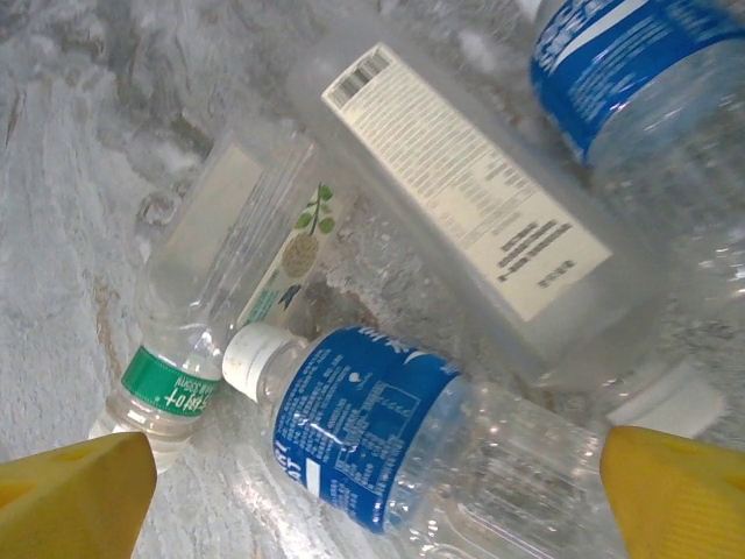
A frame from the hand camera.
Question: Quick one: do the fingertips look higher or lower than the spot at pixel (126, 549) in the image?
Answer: higher

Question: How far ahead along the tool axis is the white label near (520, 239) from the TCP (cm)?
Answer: ~6.7cm

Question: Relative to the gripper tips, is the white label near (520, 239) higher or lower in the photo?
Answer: higher

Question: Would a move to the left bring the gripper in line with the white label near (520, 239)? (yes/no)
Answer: no

